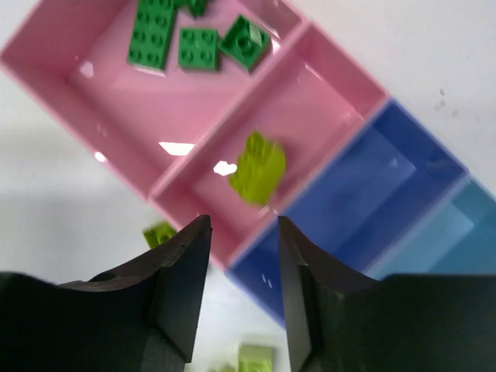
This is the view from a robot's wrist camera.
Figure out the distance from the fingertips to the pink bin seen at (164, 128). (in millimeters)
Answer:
I estimate 165 mm.
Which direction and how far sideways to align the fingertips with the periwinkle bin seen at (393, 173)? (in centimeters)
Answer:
Probably 12.9 cm to the right.
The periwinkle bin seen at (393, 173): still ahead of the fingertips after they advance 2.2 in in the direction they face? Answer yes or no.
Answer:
yes
